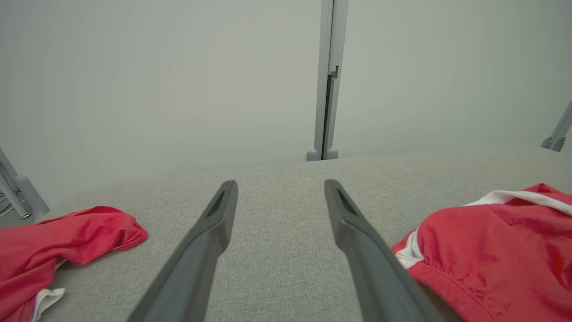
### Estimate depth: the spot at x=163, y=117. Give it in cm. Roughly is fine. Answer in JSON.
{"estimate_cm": 64}

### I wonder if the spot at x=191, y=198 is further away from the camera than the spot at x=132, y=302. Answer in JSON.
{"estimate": true}

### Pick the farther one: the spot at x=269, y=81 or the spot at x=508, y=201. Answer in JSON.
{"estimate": "spot at x=269, y=81"}

